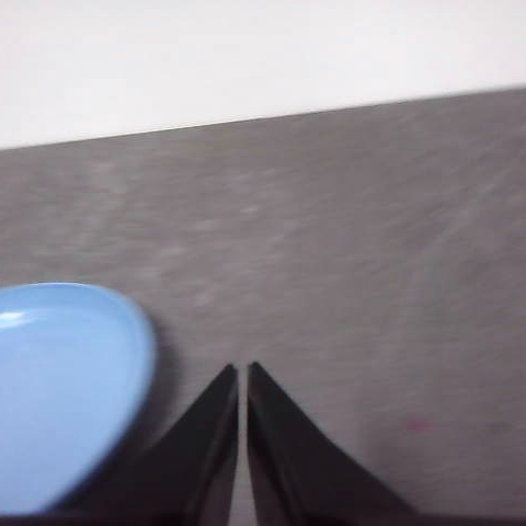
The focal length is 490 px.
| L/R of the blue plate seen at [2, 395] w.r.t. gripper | left |
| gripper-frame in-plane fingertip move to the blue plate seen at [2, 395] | 0.143 meters to the left and 0.111 meters down |
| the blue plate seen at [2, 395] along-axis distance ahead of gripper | 0.145 meters |
